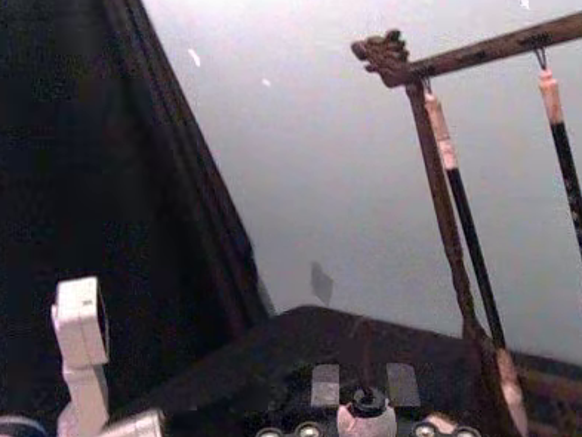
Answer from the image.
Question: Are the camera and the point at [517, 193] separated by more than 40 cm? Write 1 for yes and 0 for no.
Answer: 1

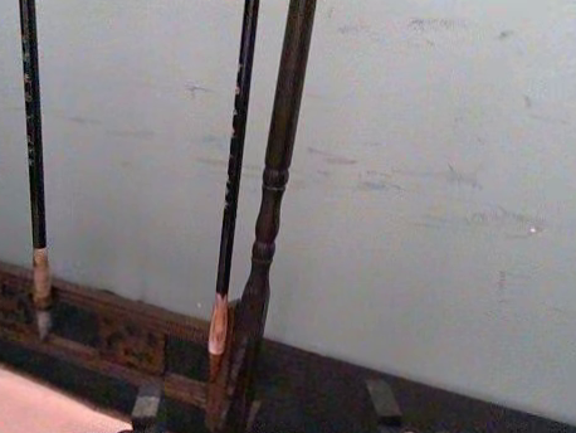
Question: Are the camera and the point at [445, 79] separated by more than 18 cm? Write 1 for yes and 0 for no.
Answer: 1

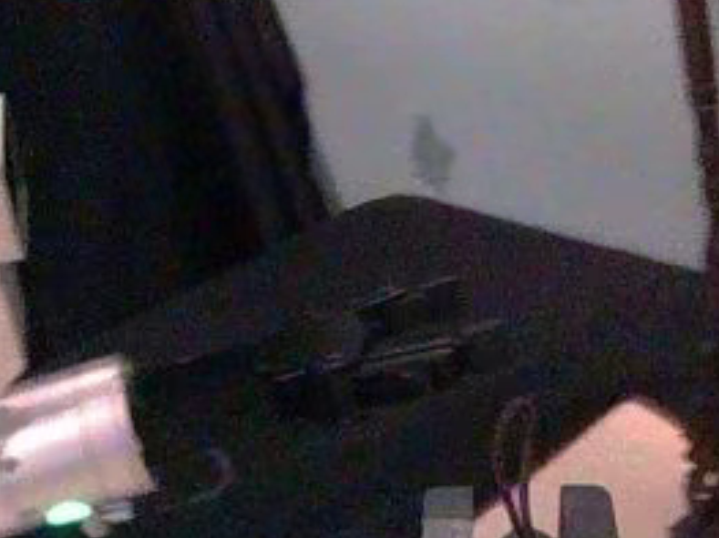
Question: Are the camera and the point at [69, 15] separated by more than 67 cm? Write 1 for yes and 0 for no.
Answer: 1

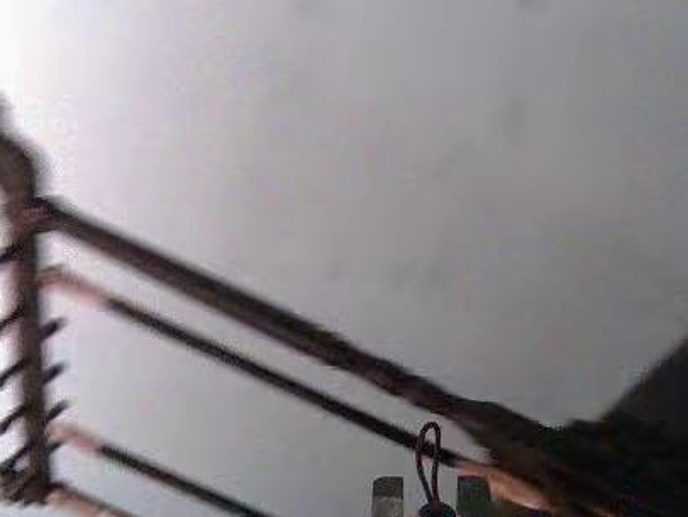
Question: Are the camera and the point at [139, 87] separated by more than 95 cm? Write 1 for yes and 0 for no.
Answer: 0

